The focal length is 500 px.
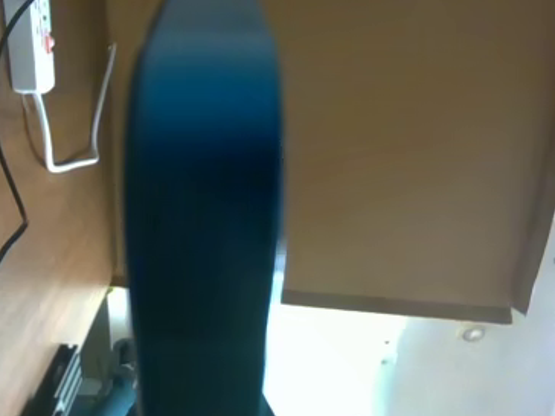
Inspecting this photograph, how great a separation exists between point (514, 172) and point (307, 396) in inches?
89.95

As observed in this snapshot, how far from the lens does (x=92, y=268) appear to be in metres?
0.752

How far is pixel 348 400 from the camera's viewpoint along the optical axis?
9.560 ft

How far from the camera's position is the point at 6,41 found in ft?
1.408

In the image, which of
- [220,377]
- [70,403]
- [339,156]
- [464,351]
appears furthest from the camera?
[464,351]

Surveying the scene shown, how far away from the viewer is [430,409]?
297.5 cm

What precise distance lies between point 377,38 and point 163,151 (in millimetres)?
850

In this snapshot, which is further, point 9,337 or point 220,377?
point 9,337

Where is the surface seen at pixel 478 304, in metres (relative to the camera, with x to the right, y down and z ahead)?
(0.375, 0.183, 0.992)

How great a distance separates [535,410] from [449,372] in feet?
1.844

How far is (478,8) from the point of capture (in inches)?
33.00

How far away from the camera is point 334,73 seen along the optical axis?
0.847 m

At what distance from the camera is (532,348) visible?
289.2 cm

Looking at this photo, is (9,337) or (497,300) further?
(497,300)

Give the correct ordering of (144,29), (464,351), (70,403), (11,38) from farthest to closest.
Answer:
(464,351)
(144,29)
(70,403)
(11,38)

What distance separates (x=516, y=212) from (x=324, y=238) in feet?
1.125

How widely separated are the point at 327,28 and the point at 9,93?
0.541 metres

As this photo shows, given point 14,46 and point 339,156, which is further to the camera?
point 339,156

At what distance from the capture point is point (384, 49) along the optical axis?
0.843m

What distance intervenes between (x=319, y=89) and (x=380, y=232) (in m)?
0.284

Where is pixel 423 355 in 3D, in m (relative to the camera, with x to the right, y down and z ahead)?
(0.796, 0.824, 2.867)

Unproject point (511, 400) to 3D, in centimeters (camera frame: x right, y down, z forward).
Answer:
(131.3, 109.3, 297.9)

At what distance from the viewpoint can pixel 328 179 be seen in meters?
0.900
